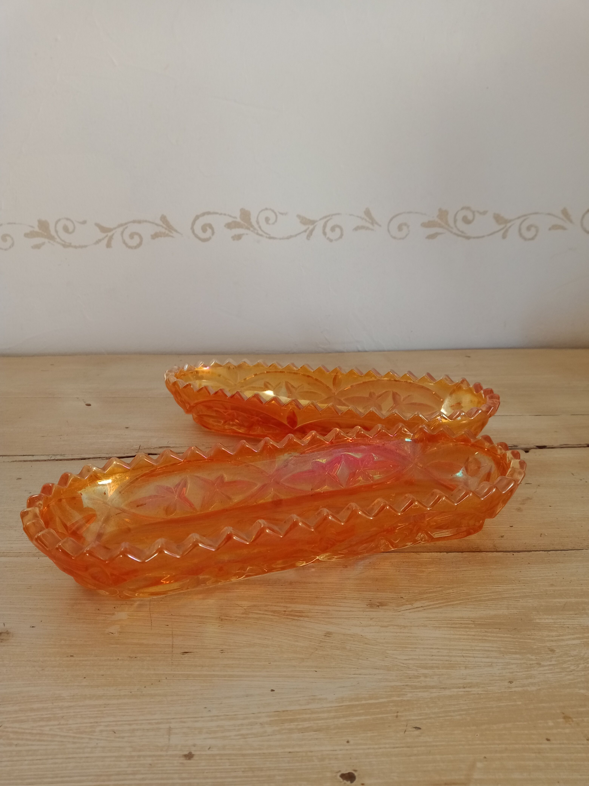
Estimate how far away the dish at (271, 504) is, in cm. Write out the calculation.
Edges: (34, 546), (518, 454)
Actual size ≈ 22.9 cm
Size in the image = sqrt((518 - 34)^2 + (546 - 454)^2) = 493 px
Focal length ≈ 610 px
Distance = focal length * actual size / size in the image = 610 * 22.9 / 493 = 28.3 cm
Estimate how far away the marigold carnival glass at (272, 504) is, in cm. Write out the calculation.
Edges: (31, 543), (522, 463)
Actual size ≈ 23.2 cm
Size in the image = sqrt((522 - 31)^2 + (543 - 463)^2) = 497 px
Distance = focal length * actual size / size in the image = 610 * 23.2 / 497 = 28.5 cm
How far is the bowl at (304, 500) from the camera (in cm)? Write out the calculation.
Edges: (35, 545), (518, 455)
Actual size ≈ 22.9 cm
Size in the image = sqrt((518 - 35)^2 + (545 - 455)^2) = 491 px
Distance = focal length * actual size / size in the image = 610 * 22.9 / 491 = 28.5 cm
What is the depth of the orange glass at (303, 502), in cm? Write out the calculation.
Edges: (34, 546), (518, 454)
Actual size ≈ 22.9 cm
Size in the image = sqrt((518 - 34)^2 + (546 - 454)^2) = 493 px
Distance = focal length * actual size / size in the image = 610 * 22.9 / 493 = 28.3 cm
